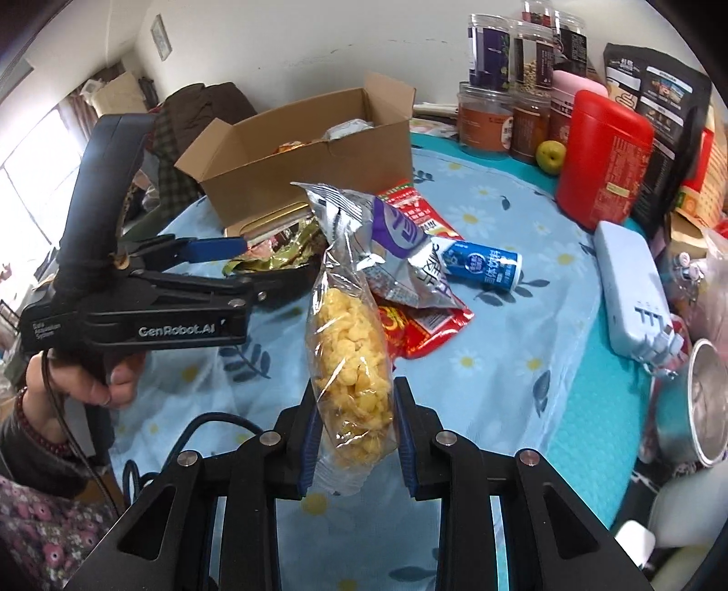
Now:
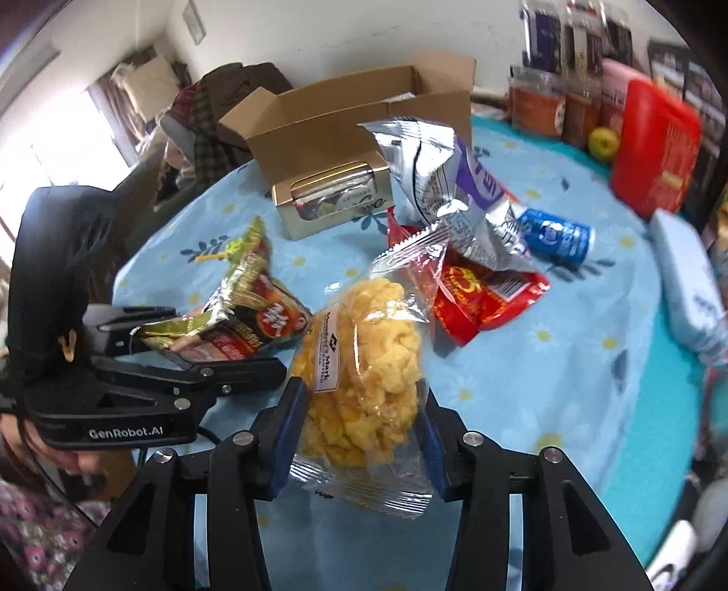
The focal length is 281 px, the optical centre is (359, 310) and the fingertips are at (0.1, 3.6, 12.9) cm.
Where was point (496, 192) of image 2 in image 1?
[417, 239]
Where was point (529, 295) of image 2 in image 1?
[453, 326]
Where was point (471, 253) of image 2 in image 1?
[393, 296]
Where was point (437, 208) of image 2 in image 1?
[356, 264]
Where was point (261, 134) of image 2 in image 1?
[212, 177]
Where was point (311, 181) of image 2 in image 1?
[259, 223]
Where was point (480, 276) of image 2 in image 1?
[405, 312]
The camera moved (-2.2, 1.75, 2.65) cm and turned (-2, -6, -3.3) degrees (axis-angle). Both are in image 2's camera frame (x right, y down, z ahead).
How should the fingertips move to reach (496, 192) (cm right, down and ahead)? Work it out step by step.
In image 1: (417, 239)
Lens distortion: too large to triangulate
Depth by eye ≈ 13.2 cm
Right of the camera ≈ 7.6 cm
Down from the camera ≈ -6.5 cm
Offset = (right, down, depth) - fingertips = (7.6, -6.5, 13.2) - (0.1, 3.6, 12.9) = (7.5, -10.1, 0.3) cm
Would the fingertips close on that exact spot? no
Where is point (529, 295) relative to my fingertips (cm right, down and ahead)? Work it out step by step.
In image 1: (453, 326)
Lens distortion: too large to triangulate
Depth by eye ≈ 15.1 cm
Right of the camera ≈ 10.6 cm
Down from the camera ≈ -0.9 cm
Offset = (right, down, depth) - fingertips = (10.6, -0.9, 15.1) - (0.1, 3.6, 12.9) = (10.5, -4.5, 2.2) cm
Would the fingertips close on that exact spot? no
